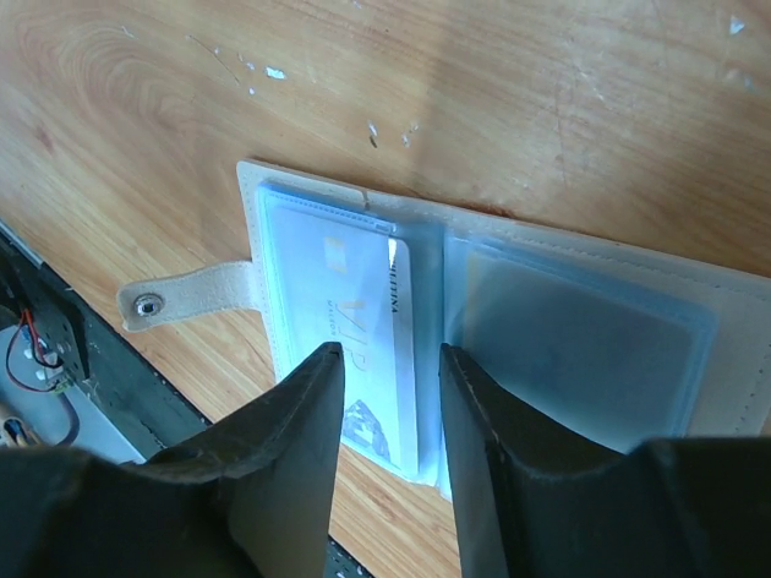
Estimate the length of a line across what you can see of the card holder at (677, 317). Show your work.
Actual size ≈ 18.7 cm
Edge pixels: (147, 281), (764, 419)
Size in the image = sqrt((764 - 147)^2 + (419 - 281)^2) = 632 px
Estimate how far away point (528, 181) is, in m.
0.118
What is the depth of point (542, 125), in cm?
11.1
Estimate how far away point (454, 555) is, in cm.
20.1
